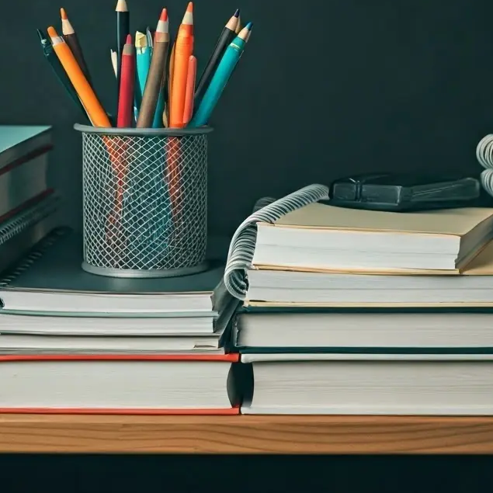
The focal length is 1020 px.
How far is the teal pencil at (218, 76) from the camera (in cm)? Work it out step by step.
Edges: (249, 22), (195, 127)
Actual size across the view ≈ 10.1 cm
Size in the image = √((249 − 195)² + (127 − 22)²) = 118 px
Distance = focal length × actual size / size in the image = 1020 × 10.1 / 118 = 87.3 cm
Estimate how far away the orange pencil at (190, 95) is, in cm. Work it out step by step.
Edges: (192, 55), (187, 124)
Actual size across the view ≈ 5.8 cm
Size in the image = √((192 − 187)² + (124 − 55)²) = 69 px
Distance = focal length × actual size / size in the image = 1020 × 5.8 / 69 = 85.7 cm
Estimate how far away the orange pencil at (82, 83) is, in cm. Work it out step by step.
Edges: (51, 26), (104, 127)
Actual size across the view ≈ 9.5 cm
Size in the image = √((104 − 51)² + (127 − 26)²) = 114 px
Distance = focal length × actual size / size in the image = 1020 × 9.5 / 114 = 85.0 cm
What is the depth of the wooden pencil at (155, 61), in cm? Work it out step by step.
Edges: (166, 10), (142, 127)
Actual size across the view ≈ 9.8 cm
Size in the image = √((166 − 142)² + (127 − 10)²) = 119 px
Distance = focal length × actual size / size in the image = 1020 × 9.8 / 119 = 84.0 cm
